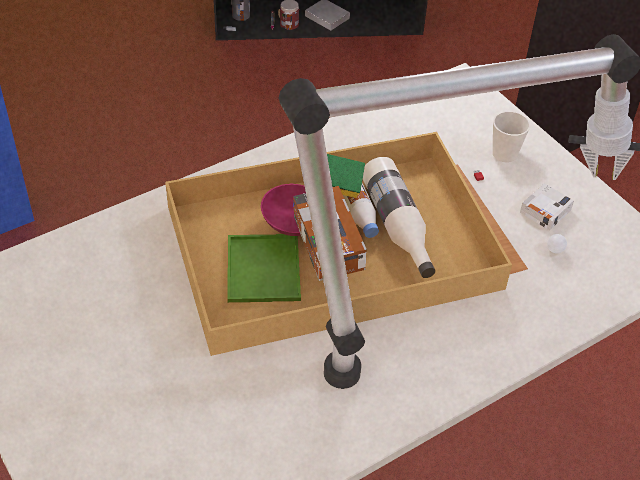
Roughly how far is the bottle at column 398, row 211 from the cup at column 509, row 135 in the actual scene? Measure in m.
~0.34 metres
Next, the distance between the ball at column 557, row 243 and the tray at column 263, row 268. Measure in m.
About 0.60 metres.
Judging from the image, how far is the surface at column 215, row 249 from the surface at column 402, row 218? Measure in m.
roughly 0.38 metres
